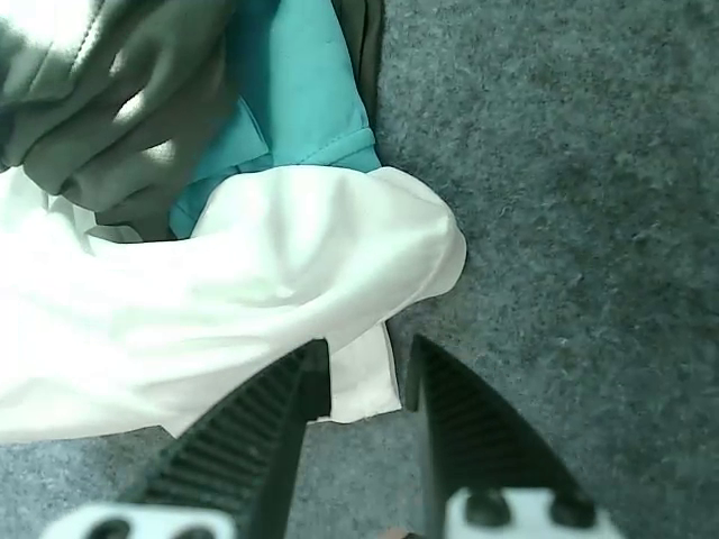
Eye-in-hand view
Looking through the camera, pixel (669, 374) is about 24.7 cm away.
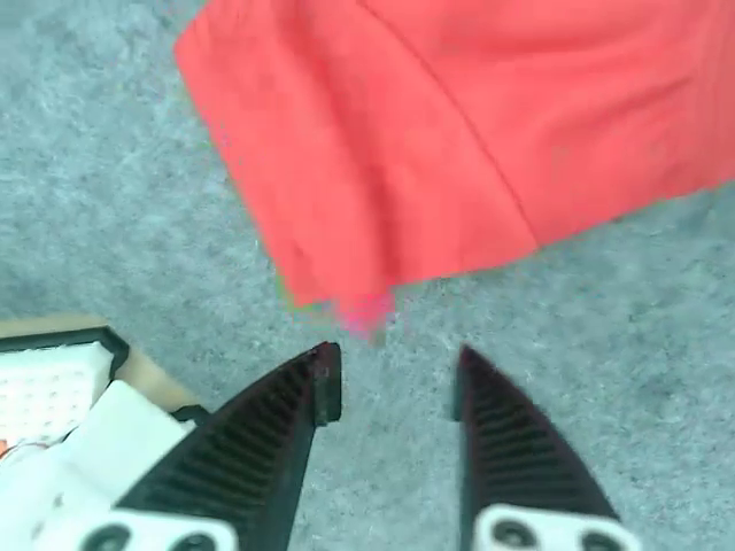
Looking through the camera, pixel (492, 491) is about 8.3 cm away.
